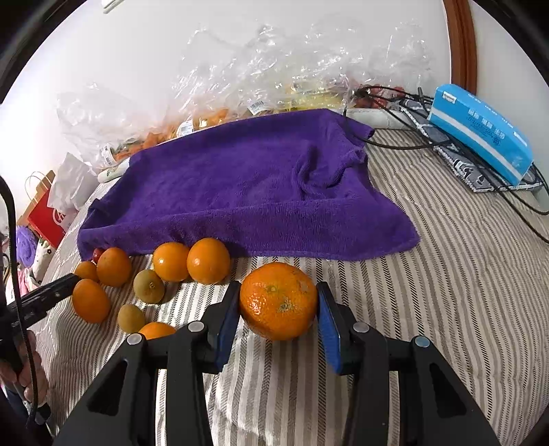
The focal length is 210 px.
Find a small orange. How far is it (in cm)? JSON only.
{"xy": [279, 297], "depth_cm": 9.5}
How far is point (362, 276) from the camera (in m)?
0.133
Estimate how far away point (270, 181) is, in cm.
21.1
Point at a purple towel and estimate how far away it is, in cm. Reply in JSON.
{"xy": [277, 185], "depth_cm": 20.4}
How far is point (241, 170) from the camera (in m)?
0.241
